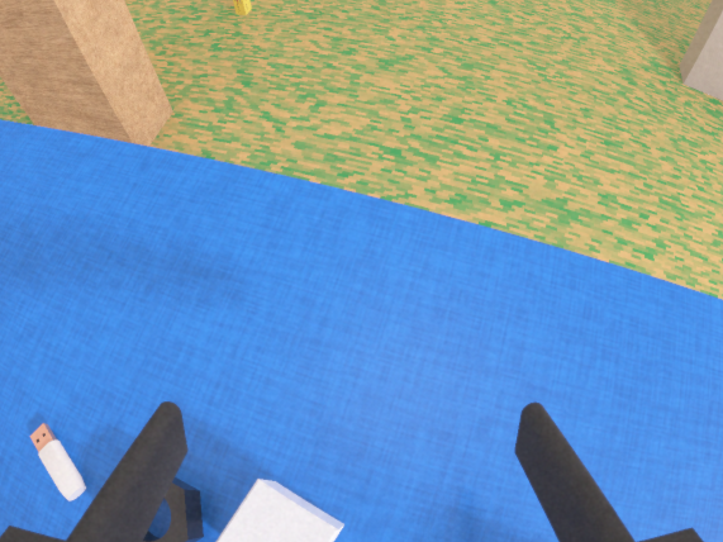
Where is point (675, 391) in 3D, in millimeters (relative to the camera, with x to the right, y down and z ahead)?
(165, 63, 212)

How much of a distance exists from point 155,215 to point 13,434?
0.154 meters

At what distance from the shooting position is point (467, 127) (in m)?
1.326

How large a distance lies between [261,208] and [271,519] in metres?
0.167

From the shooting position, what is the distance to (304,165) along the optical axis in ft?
4.193

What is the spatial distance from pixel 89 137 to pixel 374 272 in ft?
0.756

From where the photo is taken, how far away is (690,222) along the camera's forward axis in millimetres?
1172

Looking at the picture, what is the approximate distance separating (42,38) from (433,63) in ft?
3.792

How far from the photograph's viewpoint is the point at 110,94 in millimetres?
1094

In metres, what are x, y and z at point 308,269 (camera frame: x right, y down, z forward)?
(-0.027, -0.001, 0.249)

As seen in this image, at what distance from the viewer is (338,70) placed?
4.755 feet

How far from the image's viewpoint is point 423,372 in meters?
0.224

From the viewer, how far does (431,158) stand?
4.187ft

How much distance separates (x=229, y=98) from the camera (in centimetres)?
141.2

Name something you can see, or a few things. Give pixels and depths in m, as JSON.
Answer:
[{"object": "plug", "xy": [58, 462], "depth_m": 0.195}, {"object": "cube", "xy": [275, 532], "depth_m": 0.160}, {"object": "nut", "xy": [180, 527], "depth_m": 0.174}]
